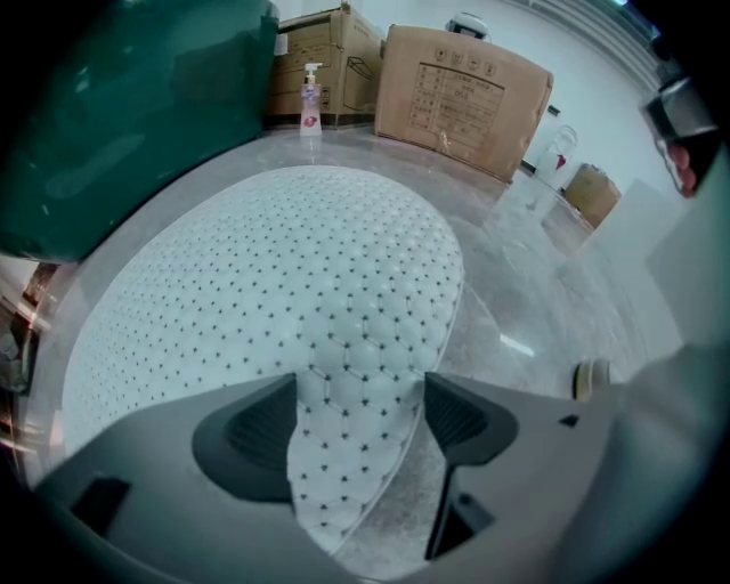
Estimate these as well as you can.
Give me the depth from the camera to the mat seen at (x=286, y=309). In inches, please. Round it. Depth: 5 inches.
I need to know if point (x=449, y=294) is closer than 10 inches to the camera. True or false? True.
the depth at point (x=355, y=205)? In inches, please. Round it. Roughly 8 inches.
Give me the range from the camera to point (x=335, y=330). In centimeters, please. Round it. Around 12 centimeters.
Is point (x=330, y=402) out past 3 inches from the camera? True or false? True.
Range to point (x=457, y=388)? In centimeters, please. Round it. That's 6 centimeters.
